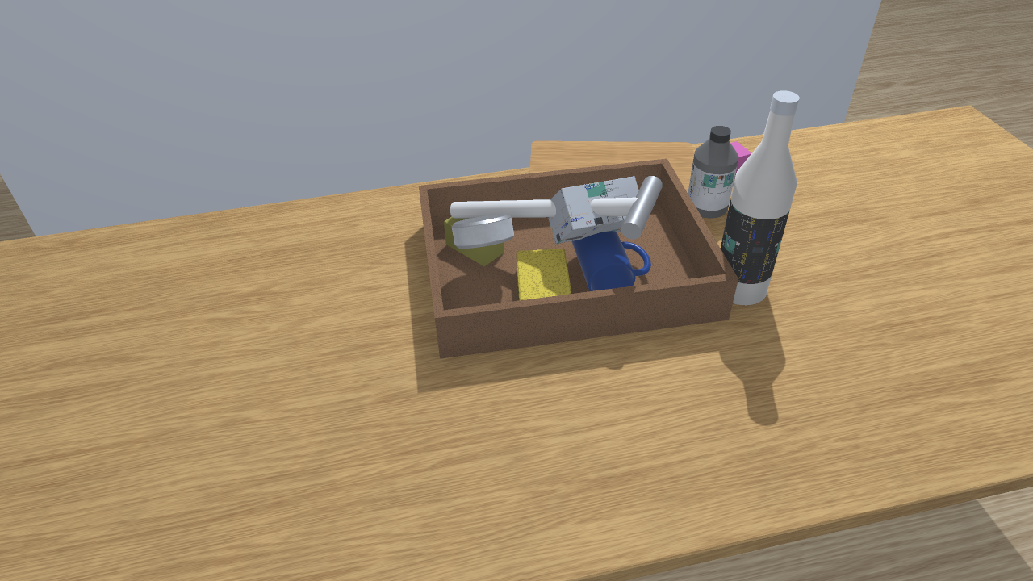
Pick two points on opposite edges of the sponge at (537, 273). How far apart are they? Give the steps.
Physical span ≈ 7.2 cm
Opposite edges: (517, 276), (568, 269)
Span in the image = √((568 − 517)² + (276 − 269)²) = 51 px
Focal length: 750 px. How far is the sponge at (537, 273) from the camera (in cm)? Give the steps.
Depth = focal length × physical span / span in the image = 750 × 7.2 / 51 = 105.9 cm
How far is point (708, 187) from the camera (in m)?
1.167
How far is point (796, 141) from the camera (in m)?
1.377
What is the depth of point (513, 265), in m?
1.120
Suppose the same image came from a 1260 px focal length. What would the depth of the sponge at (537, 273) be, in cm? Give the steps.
Depth = focal length × physical span / span in the image = 1260 × 7.2 / 51 = 177.9 cm
